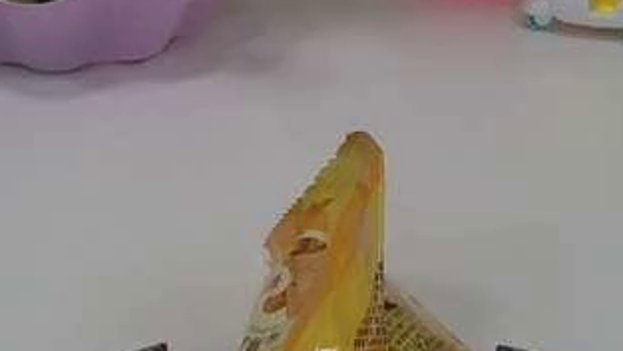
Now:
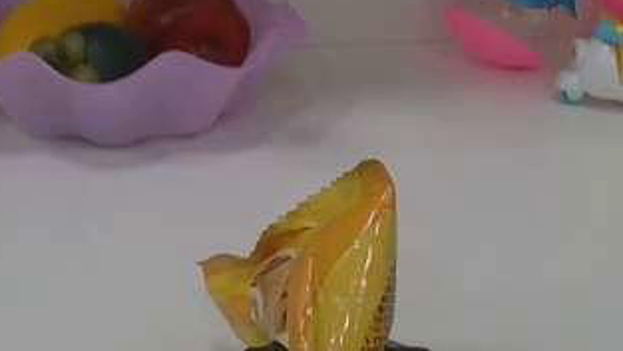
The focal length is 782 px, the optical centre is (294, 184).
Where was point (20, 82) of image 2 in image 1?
out of view
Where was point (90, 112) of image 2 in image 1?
[27, 36]
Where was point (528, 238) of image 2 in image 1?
[496, 170]
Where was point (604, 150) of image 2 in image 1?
[572, 78]
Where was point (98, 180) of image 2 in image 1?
[37, 110]
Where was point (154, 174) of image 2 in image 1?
[98, 103]
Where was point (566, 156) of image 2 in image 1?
[534, 84]
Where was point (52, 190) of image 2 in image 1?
out of view
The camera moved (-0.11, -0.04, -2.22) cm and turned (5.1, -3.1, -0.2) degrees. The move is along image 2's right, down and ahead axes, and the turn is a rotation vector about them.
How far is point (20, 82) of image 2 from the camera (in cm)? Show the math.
Match in image 1: out of view, so can't triangulate
Depth by eye ≈ 38.3 cm
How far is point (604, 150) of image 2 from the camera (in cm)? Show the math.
Match in image 1: (572, 78)
Lens distortion: small
Without the rotation = (572, 78) rotated by (-5.1, 3.1, 0.2) degrees = (618, 148)
Disparity in x = 618 - 604 = 14 px
Pixels from centre = 618 - 294 = 324 px
Depth = (focal length * move right - pixels from centre * move ahead) / disparity = (782 * (-0.11) - 324 * (-2.22)) / 14 = (-86.02 - (-719.28)) / 14 = 633.26 / 14 = 45.2 cm
